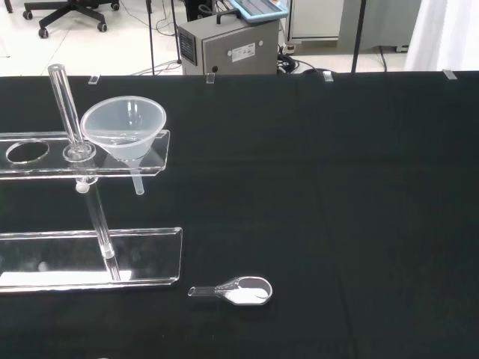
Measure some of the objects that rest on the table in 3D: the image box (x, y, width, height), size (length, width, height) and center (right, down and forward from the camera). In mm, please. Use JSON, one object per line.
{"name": "glass weighing scoop", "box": [188, 277, 84, 28], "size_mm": [108, 28, 18], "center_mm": [-12, 146, 586]}

